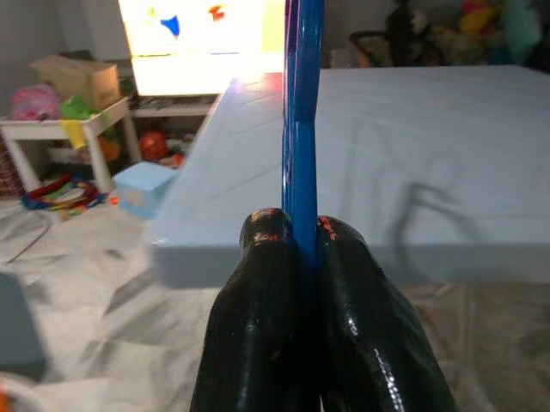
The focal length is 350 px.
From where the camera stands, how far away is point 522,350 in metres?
0.988

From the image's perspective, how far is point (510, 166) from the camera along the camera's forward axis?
37.4cm

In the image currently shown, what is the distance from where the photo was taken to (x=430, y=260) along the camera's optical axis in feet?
0.797

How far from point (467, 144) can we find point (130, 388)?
97.5 centimetres

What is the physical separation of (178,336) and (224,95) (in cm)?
75.5

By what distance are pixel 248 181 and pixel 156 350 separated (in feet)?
2.939

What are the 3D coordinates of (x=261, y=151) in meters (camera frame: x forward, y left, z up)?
(0.405, 0.019, 0.061)

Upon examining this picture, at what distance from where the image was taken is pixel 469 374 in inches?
35.40

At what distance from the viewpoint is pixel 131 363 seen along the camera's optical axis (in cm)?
99.2

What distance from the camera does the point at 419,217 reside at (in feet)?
0.919

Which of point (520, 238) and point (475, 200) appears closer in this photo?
point (520, 238)

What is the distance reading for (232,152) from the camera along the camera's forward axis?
40.4 centimetres

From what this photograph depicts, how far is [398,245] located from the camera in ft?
0.811

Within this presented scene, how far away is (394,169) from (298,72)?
0.292m

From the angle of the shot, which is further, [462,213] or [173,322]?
[173,322]

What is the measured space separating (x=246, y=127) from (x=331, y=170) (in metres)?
0.179

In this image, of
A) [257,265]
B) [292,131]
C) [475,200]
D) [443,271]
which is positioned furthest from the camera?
[475,200]

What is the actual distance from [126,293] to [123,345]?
23.3 centimetres

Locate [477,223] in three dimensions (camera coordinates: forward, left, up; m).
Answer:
(0.275, -0.156, -0.015)

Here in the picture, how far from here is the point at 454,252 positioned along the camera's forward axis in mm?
243

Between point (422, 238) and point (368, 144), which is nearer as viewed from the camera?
point (422, 238)

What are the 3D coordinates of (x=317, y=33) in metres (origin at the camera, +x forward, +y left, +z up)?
(0.094, -0.011, 0.046)

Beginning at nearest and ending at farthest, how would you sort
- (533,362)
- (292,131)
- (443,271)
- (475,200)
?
(292,131) → (443,271) → (475,200) → (533,362)
